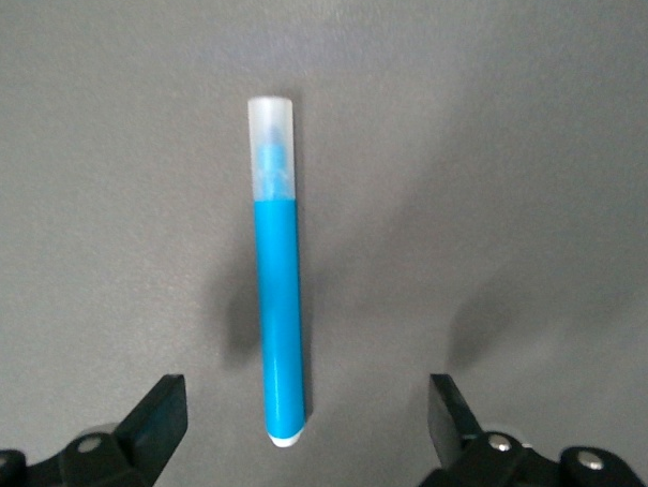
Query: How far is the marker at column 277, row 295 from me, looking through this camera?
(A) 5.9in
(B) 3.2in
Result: (A)
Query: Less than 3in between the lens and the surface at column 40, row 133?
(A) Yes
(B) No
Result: (B)
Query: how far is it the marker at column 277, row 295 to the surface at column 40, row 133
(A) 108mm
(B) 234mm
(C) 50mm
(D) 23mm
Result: (A)
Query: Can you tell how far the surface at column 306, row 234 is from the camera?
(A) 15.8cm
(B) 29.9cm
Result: (A)
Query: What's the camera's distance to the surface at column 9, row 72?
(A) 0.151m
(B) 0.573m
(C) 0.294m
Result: (A)
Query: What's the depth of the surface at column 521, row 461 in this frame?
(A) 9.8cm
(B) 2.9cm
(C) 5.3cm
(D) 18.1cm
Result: (A)
